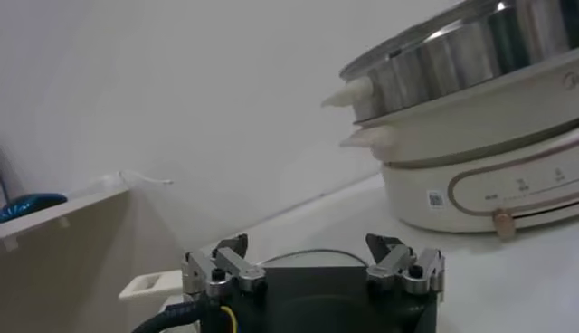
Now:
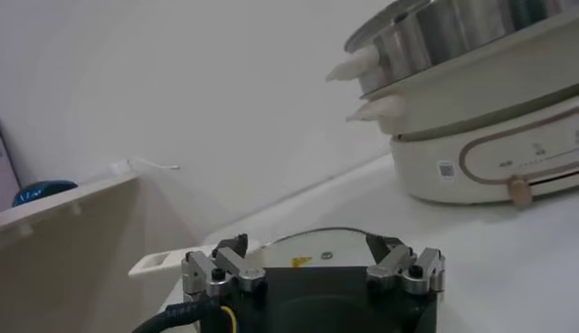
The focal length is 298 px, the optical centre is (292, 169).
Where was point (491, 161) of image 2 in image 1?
[478, 194]
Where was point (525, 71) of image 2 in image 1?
[509, 112]
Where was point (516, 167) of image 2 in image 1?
[500, 201]
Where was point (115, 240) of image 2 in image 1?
[102, 253]
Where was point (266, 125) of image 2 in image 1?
[260, 142]
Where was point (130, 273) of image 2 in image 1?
[120, 296]
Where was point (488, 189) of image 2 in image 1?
[475, 220]
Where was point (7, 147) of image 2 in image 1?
out of view
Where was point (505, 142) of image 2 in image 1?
[491, 176]
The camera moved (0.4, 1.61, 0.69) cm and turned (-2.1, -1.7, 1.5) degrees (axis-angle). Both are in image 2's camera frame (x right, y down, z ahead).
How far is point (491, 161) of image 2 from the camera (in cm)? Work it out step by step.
Match in image 1: (478, 194)
Lens distortion: small
With the camera's turn undone = (478, 194) rotated by (2.1, 1.7, -1.5) degrees = (491, 178)
Shift in y = 178 − 161 = 17 px
Pixels from centre = 178 − 169 = 9 px
Depth = (focal length × move down − pixels from centre × move ahead) ÷ shift = (298 × 1.61 − 9 × 0.69) ÷ 17 = (479.78 − 6.21) ÷ 17 = 473.57 ÷ 17 = 27.9 cm
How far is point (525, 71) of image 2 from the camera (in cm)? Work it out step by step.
Match in image 1: (509, 112)
Lens distortion: small
With the camera's turn undone = (509, 112) rotated by (2.1, 1.7, -1.5) degrees = (523, 93)
Shift in y = 93 − 71 = 22 px
Pixels from centre = 93 − 169 = -76 px
Depth = (focal length × move down − pixels from centre × move ahead) ÷ shift = (298 × 1.61 − (-76) × 0.69) ÷ 22 = (479.78 − (-52.44)) ÷ 22 = 532.22 ÷ 22 = 24.2 cm
